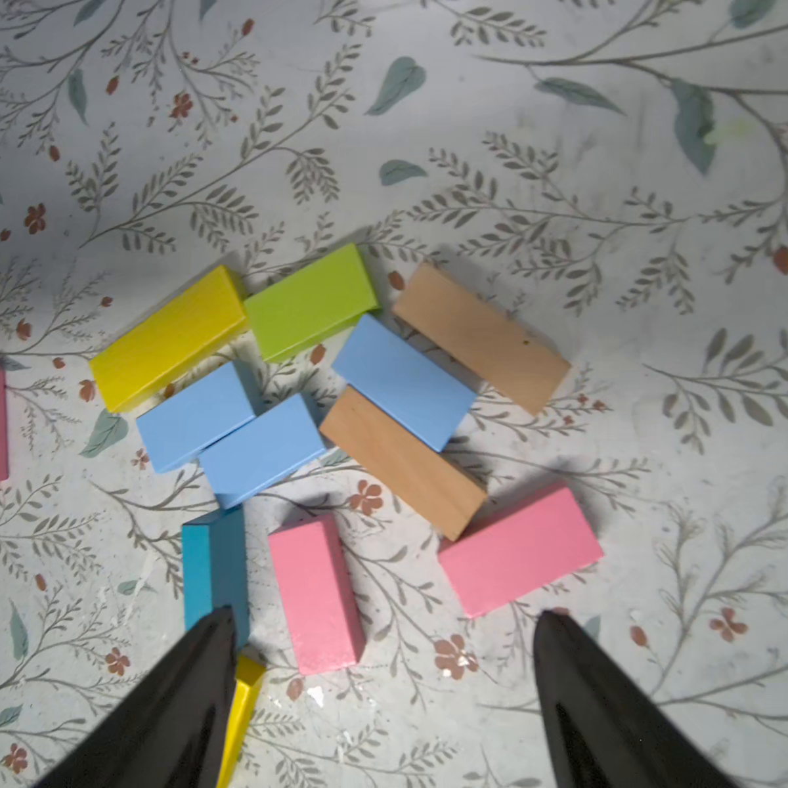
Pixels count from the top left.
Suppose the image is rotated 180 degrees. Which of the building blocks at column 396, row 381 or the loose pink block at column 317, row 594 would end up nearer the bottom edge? the building blocks
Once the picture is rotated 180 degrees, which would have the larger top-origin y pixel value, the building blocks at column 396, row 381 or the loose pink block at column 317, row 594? the building blocks
